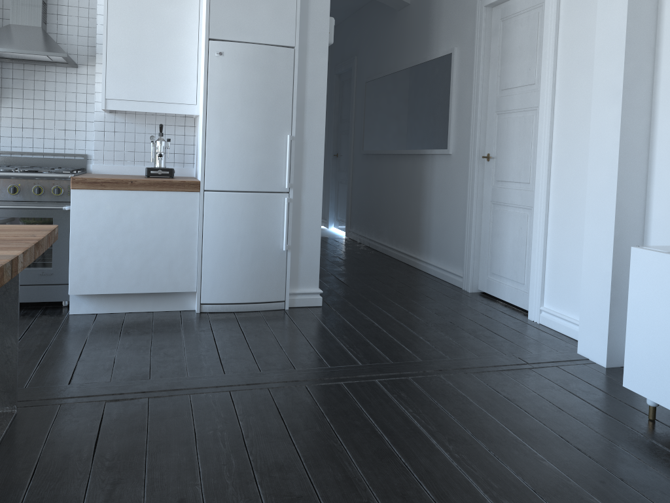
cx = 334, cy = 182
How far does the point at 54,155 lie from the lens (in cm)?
430

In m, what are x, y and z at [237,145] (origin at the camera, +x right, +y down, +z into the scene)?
(-0.65, -0.25, 3.83)

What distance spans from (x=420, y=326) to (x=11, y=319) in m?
2.37

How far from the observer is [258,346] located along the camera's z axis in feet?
10.5

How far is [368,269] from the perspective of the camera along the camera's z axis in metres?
5.62

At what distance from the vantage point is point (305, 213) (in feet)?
13.4

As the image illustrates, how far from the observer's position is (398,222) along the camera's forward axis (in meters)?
6.31

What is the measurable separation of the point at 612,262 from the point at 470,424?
50.9 inches

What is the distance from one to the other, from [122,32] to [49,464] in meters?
2.84

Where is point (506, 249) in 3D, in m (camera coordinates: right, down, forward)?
(1.32, 0.51, 4.43)

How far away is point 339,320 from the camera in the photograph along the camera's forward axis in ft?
12.4

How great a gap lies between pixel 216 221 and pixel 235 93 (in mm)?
856

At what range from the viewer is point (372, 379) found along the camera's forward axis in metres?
2.78

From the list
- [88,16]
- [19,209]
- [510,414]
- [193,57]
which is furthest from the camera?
[88,16]

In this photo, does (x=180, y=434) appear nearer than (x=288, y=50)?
Yes

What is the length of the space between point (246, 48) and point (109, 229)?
147 cm

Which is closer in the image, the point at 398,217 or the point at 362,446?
the point at 362,446

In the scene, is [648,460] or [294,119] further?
[294,119]

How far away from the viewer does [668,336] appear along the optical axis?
7.52 feet

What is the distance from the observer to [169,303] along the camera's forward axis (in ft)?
12.6

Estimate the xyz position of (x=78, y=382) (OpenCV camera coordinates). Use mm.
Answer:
(-1158, 903, 2604)

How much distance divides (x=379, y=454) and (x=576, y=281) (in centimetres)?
208

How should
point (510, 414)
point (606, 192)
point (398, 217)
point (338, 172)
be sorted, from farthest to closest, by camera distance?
1. point (338, 172)
2. point (398, 217)
3. point (606, 192)
4. point (510, 414)
